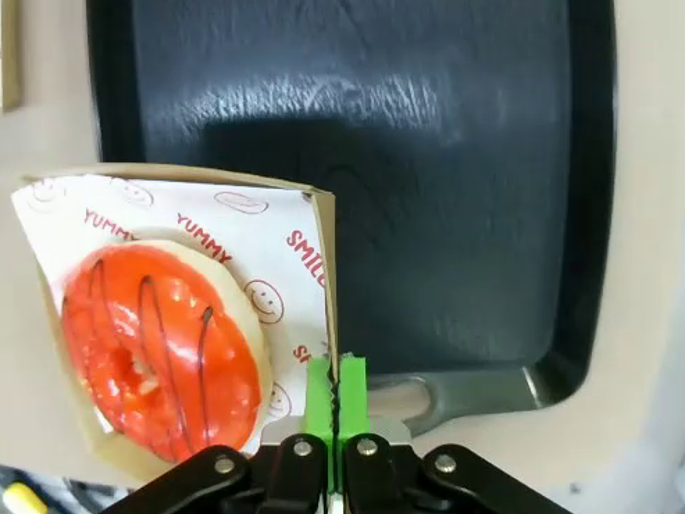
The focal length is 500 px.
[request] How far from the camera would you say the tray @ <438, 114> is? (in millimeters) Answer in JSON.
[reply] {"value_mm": 270}
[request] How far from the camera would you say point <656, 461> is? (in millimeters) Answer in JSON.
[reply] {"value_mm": 1443}
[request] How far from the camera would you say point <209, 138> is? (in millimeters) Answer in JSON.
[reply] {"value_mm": 277}
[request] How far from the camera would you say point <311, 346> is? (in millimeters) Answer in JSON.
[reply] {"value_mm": 164}
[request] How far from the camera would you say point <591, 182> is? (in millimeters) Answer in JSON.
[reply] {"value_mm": 266}
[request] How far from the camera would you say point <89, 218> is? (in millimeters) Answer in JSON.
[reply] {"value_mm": 158}
